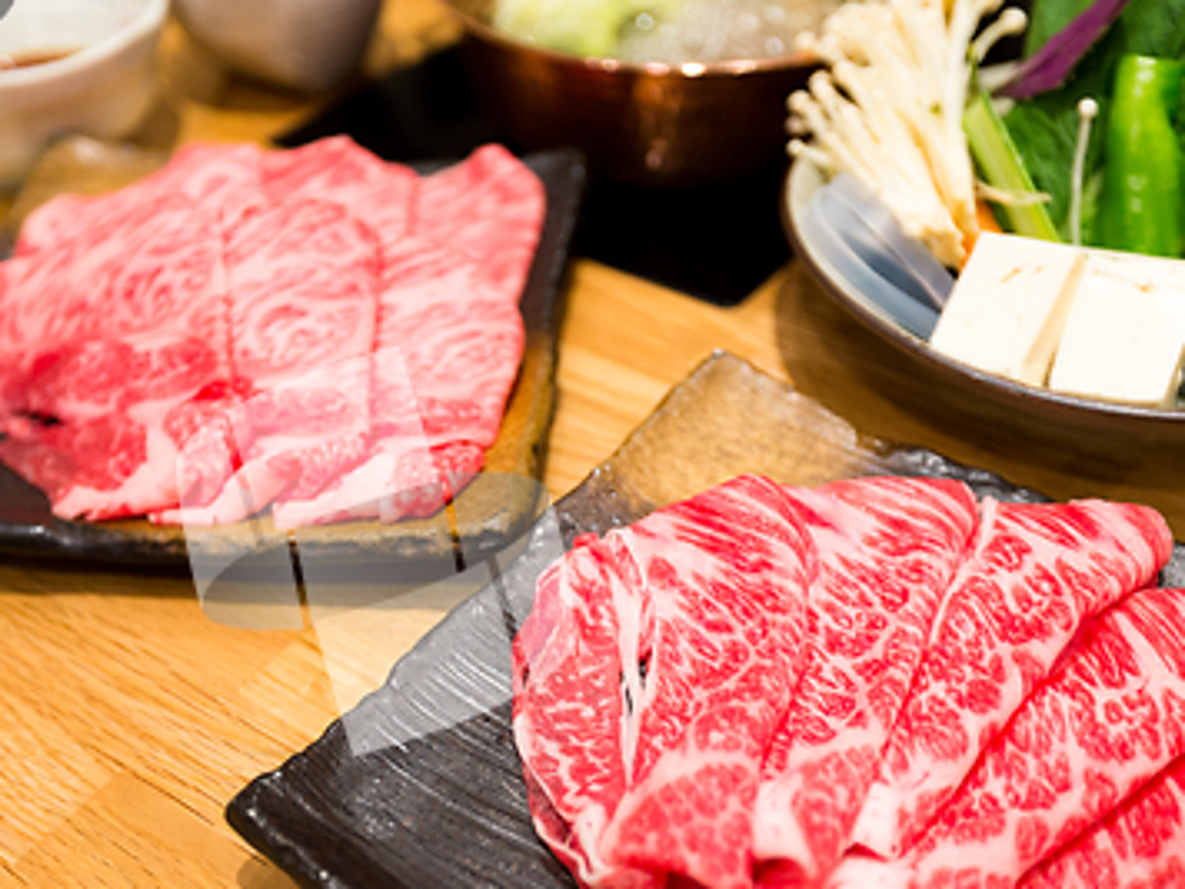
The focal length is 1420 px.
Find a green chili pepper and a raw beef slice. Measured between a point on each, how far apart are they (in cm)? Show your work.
Green chili pepper: at (1146, 161), depth ≈ 46.7 cm
Raw beef slice: at (1050, 774), depth ≈ 33.6 cm
Gap in the image plane ≈ 19.6 cm
Depth gap = 46.7 - 33.6 = 13.1 cm
Distance = sqrt(gap in the image plane^2 + depth gap^2) = sqrt(19.6^2 + 13.1^2) = 23.6 cm
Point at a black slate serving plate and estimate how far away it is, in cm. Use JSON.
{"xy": [18, 514], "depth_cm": 44.5}
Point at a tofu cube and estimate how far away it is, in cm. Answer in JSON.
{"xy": [1010, 307], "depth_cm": 43.0}
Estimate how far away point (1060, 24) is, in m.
0.498
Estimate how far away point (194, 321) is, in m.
0.463
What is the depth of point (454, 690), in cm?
38.0
